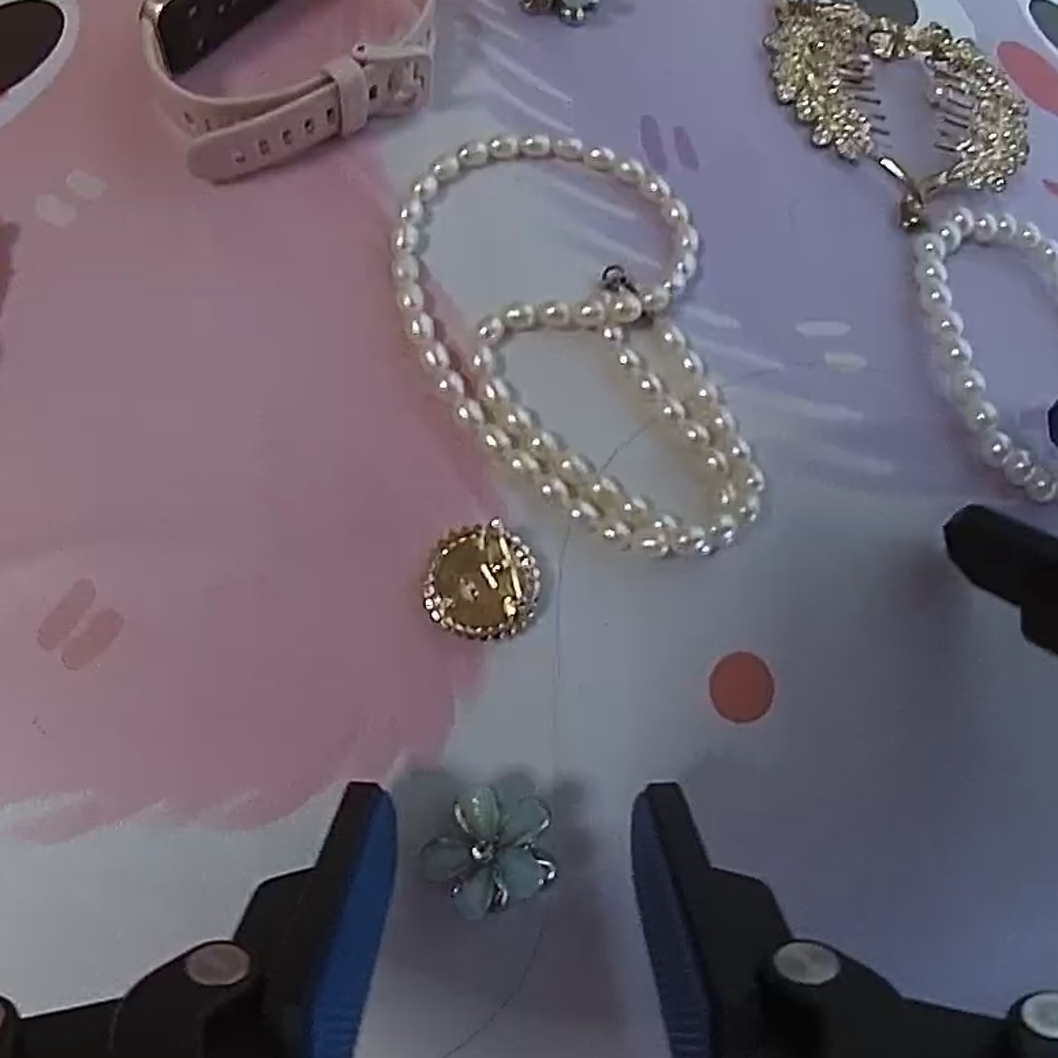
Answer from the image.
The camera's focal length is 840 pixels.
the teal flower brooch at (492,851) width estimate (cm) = 2.1
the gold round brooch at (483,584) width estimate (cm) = 2.1
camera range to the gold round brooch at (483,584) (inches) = 5.6
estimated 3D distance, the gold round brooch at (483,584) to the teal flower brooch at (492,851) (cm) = 4.5
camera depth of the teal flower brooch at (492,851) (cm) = 13.6
